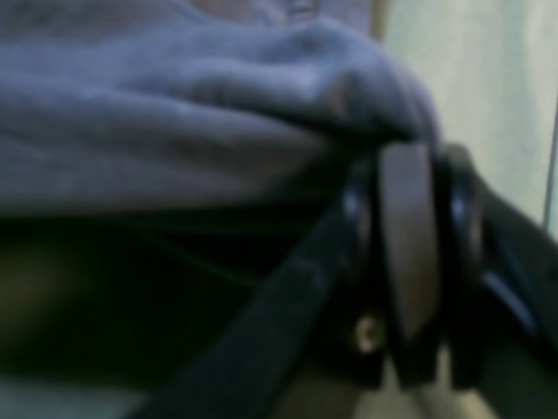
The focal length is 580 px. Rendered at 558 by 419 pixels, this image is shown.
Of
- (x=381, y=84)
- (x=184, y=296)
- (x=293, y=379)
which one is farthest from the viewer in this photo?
(x=184, y=296)

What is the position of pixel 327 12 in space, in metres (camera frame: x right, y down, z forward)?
(0.016, -0.063, 0.191)

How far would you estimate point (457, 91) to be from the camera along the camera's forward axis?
0.20 metres

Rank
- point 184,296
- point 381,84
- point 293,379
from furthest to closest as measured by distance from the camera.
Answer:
point 184,296, point 381,84, point 293,379

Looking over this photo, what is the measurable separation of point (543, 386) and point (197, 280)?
12.5cm

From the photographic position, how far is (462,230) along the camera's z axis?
91 millimetres

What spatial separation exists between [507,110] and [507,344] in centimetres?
13.7

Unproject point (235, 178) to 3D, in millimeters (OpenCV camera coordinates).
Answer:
(-9, -7, 148)

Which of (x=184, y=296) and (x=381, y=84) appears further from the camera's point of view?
(x=184, y=296)

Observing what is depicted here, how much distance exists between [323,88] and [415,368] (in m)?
0.07

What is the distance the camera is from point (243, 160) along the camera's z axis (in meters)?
0.14

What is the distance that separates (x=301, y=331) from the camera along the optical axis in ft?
0.24

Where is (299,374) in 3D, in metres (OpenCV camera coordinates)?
(0.003, 0.019, 0.068)

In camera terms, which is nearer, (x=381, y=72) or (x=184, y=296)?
(x=381, y=72)

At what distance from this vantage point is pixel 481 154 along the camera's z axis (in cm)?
19.4

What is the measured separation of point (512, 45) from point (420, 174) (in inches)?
5.06

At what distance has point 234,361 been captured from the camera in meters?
0.07

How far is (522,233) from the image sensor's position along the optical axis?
0.09 metres

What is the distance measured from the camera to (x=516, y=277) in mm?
77

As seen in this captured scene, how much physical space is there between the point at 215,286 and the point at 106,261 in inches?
1.28

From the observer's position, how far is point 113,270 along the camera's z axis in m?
0.18

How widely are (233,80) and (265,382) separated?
9.5 cm
